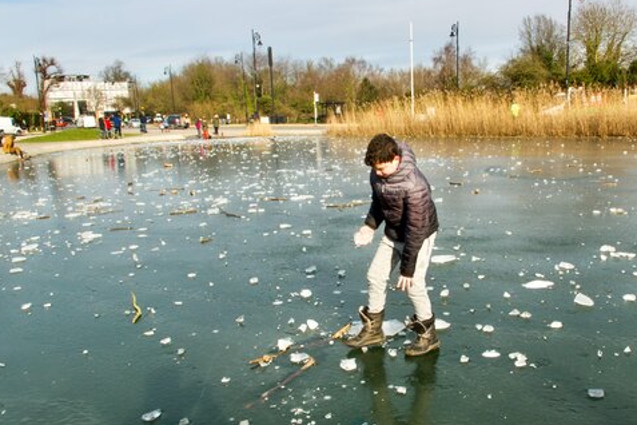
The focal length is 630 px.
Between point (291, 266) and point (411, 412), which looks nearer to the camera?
point (411, 412)

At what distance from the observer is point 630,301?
15.7ft

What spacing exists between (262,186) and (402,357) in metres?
9.55

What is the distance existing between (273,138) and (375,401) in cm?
3457

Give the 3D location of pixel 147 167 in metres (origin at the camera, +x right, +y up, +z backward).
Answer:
(-5.18, 1.35, -19.59)

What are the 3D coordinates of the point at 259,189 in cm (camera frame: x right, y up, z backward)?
(-118, 47, -1286)

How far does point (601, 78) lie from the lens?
42578mm

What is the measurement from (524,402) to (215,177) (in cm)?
1301

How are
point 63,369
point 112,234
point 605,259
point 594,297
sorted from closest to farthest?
point 63,369 < point 594,297 < point 605,259 < point 112,234

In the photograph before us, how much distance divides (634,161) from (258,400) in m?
14.2

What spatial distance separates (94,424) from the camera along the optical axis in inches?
135

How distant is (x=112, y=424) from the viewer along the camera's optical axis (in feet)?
11.2

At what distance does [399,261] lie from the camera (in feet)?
14.2

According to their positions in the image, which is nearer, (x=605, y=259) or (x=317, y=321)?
(x=317, y=321)

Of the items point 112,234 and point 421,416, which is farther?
point 112,234

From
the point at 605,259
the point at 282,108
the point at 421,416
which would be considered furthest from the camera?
the point at 282,108

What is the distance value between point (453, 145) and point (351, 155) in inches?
179

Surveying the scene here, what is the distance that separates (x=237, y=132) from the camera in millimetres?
48190

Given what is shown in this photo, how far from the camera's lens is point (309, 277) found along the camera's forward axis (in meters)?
5.96

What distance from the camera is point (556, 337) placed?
4168 millimetres

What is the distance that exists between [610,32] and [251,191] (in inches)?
1691

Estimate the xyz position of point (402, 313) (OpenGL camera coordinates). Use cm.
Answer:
(66, -79, -486)

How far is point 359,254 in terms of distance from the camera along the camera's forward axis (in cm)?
678
